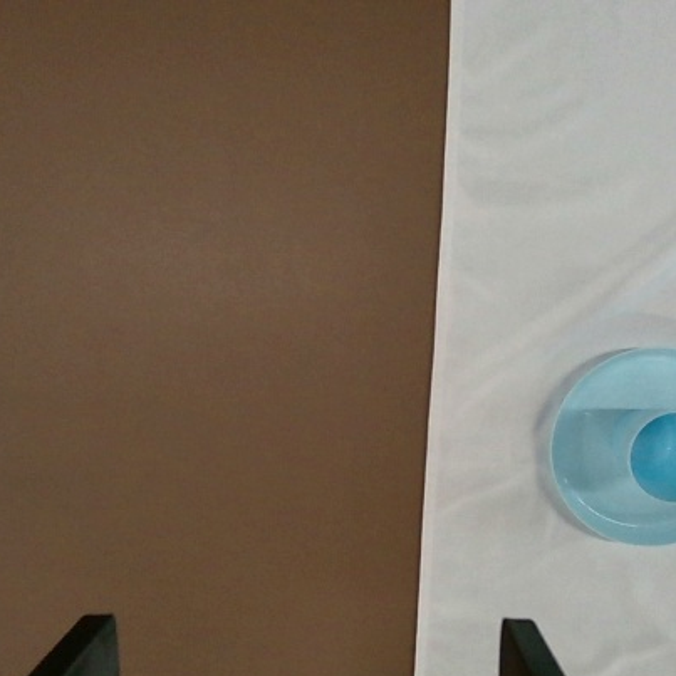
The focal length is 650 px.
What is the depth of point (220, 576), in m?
0.660
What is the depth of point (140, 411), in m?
0.646
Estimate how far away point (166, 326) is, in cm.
63.2
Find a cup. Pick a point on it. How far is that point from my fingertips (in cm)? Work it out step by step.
Where the fingertips would meet: pixel (308, 655), depth ≈ 16.4 cm
Cup: pixel (675, 457), depth ≈ 59.0 cm
Ahead = object depth − fingertip depth = 59.0 − 16.4 = 42.6 cm
Right of the fingertips ≈ 30.8 cm
Down from the fingertips ≈ -1.9 cm
Straight-line distance = √(ahead² + right² + down²) = √(42.6² + 30.8² + (-1.9)²) = 52.6 cm
